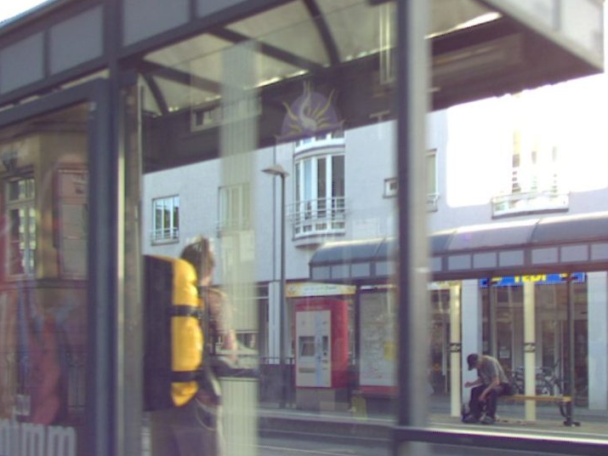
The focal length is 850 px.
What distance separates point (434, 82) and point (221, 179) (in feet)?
2.53

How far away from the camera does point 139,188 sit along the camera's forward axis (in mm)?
3138

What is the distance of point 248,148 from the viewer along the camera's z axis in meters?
2.76

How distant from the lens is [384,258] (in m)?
2.35

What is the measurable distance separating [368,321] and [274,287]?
407 mm

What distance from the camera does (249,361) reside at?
2629 millimetres

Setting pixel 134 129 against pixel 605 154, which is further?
pixel 605 154

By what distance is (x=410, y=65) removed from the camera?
92.4 inches

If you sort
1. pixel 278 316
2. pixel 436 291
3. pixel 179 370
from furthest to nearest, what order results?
1. pixel 179 370
2. pixel 278 316
3. pixel 436 291

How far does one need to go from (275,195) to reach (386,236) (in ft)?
1.55

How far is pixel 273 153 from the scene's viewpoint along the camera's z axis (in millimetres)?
2694

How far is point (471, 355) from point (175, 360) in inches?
392

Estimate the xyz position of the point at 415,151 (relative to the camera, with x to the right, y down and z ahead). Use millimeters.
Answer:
(294, -195, 2290)

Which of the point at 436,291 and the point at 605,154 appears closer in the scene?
the point at 436,291

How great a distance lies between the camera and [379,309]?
236 centimetres

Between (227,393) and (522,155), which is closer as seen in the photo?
(227,393)

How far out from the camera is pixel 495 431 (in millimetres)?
11036

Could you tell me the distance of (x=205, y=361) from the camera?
3.57 meters

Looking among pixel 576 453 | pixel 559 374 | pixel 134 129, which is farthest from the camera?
pixel 559 374

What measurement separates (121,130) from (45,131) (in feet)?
1.51

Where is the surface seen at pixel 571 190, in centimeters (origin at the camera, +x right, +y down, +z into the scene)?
(632, -84, 2041)

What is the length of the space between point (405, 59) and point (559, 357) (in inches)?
896

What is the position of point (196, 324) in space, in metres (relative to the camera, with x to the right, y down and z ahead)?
(-0.45, 0.39, 3.53)
